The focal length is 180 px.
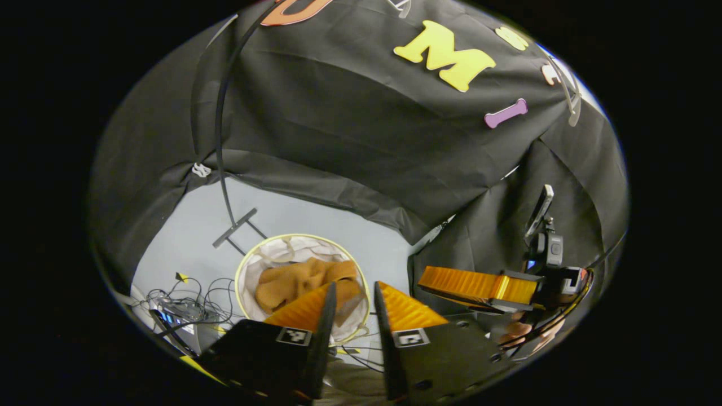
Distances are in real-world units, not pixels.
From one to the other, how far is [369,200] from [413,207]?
27.2cm

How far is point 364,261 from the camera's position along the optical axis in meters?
1.084

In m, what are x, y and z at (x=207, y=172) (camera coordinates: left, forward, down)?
(0.890, 0.747, -0.230)

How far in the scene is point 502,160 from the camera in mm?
621

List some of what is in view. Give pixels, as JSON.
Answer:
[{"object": "hamper", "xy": [242, 265]}, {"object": "clothes", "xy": [305, 282]}]

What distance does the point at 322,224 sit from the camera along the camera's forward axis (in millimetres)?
1155

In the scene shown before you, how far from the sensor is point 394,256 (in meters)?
1.176

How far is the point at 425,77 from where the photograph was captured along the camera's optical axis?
1.427 feet

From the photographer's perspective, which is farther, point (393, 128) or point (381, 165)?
point (381, 165)

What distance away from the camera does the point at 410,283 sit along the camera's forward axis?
43.25 inches

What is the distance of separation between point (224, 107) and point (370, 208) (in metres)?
1.061

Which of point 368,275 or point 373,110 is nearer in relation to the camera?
point 373,110

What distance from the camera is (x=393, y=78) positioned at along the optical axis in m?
0.454

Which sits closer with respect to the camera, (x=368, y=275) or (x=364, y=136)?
(x=364, y=136)

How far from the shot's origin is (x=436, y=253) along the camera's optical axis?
42.87 inches

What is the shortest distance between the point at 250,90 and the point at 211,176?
0.632m

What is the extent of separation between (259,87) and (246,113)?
159 millimetres

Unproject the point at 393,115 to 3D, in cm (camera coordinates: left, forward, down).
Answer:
(-12.2, 58.8, -39.0)
